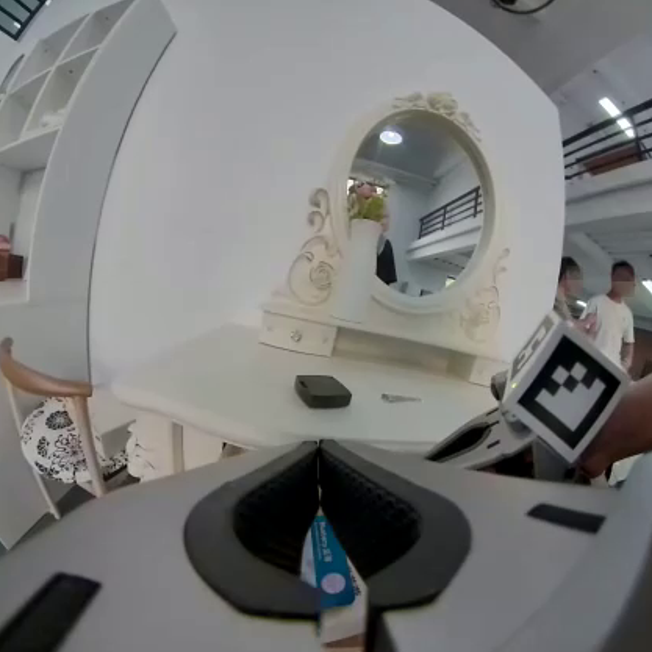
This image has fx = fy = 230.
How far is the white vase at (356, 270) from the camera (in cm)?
53.2
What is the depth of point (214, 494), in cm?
6.3
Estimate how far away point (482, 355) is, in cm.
54.7
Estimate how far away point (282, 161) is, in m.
0.569
